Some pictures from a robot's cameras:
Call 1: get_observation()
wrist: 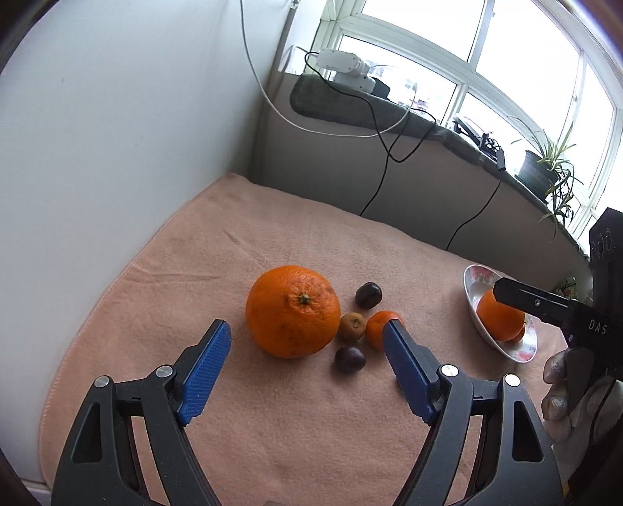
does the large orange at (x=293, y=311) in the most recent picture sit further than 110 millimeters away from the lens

yes

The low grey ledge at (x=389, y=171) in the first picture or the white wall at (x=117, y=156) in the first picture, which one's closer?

the white wall

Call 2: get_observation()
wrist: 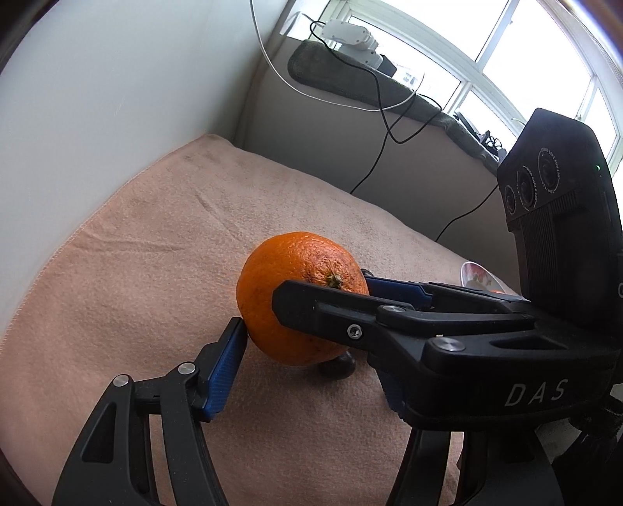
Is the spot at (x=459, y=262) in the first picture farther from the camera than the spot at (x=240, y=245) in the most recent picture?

yes

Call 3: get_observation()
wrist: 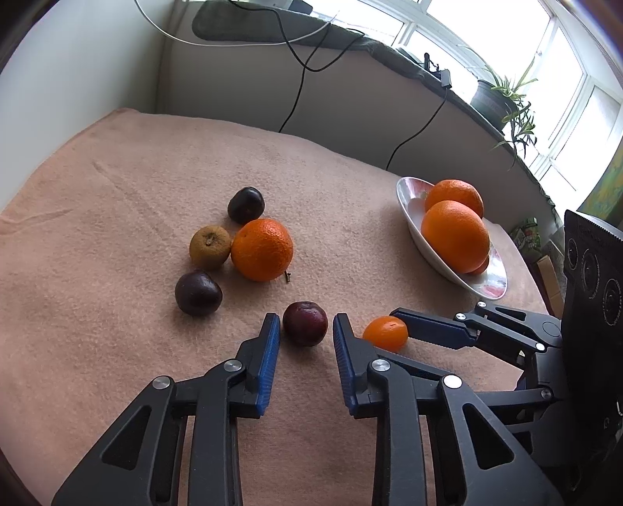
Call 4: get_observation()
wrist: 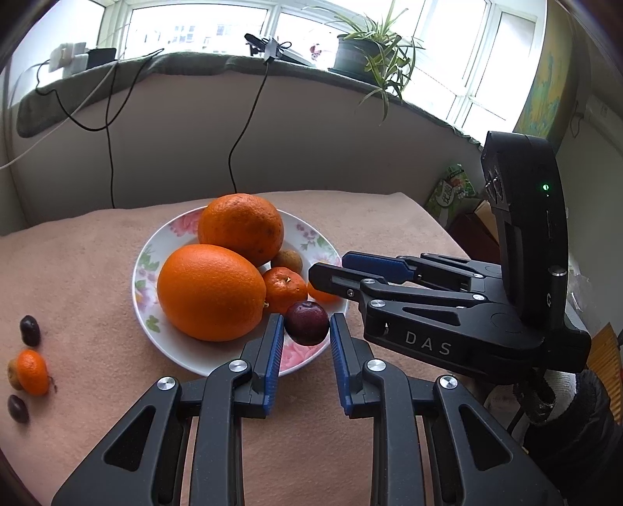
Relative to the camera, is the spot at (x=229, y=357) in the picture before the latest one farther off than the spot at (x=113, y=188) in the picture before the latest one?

no

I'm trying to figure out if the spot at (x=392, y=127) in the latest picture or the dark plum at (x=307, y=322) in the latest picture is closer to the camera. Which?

the dark plum at (x=307, y=322) in the latest picture

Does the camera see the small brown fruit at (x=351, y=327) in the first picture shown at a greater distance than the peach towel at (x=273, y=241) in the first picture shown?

no

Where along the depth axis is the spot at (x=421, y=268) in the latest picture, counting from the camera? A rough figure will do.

161 millimeters

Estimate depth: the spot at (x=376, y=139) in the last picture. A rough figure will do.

504 millimeters

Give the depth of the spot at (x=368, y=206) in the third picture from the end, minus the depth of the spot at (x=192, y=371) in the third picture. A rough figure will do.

231 millimeters

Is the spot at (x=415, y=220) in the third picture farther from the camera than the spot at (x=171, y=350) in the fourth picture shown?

yes

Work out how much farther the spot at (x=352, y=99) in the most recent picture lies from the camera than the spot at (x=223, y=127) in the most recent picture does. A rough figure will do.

60 millimeters

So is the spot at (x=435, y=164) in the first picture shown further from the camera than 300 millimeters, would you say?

yes

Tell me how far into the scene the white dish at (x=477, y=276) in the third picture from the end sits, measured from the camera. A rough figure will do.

300 millimeters

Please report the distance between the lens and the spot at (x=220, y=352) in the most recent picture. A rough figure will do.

144 millimeters

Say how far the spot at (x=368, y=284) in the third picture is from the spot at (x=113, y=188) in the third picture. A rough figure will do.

220 millimeters

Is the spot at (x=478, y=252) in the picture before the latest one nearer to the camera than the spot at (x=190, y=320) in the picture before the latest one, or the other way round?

the spot at (x=190, y=320) in the picture before the latest one

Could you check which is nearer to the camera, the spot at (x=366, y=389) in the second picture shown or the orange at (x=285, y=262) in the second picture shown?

the orange at (x=285, y=262) in the second picture shown

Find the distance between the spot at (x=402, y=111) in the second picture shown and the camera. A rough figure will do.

349 millimeters

